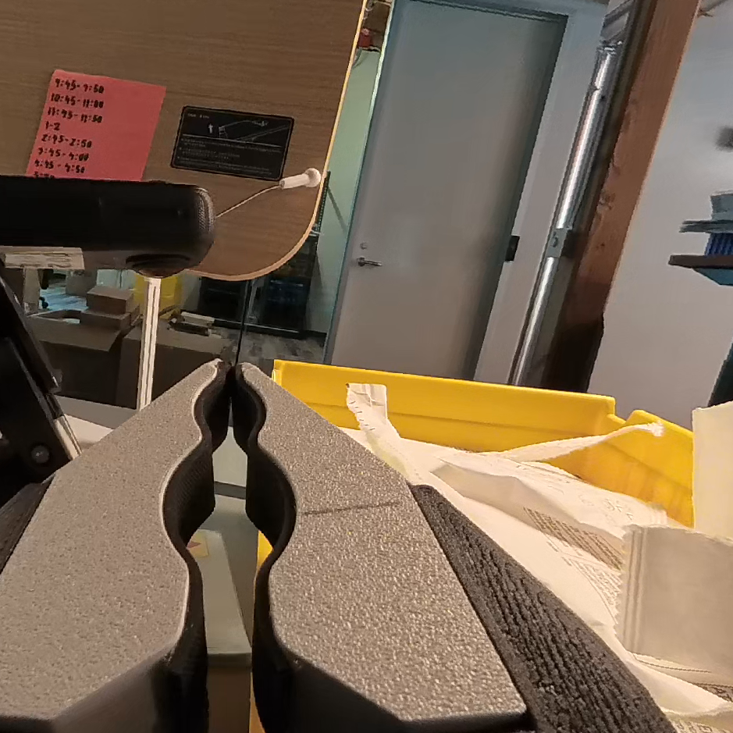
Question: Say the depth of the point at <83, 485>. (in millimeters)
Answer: 88 millimeters

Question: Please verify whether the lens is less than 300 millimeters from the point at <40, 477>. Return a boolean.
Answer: True

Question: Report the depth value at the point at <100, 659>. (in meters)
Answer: 0.063 meters

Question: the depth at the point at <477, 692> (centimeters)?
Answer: 6.8 centimeters

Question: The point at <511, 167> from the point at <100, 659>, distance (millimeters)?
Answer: 4368 millimeters

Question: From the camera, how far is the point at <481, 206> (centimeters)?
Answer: 419.8 centimeters

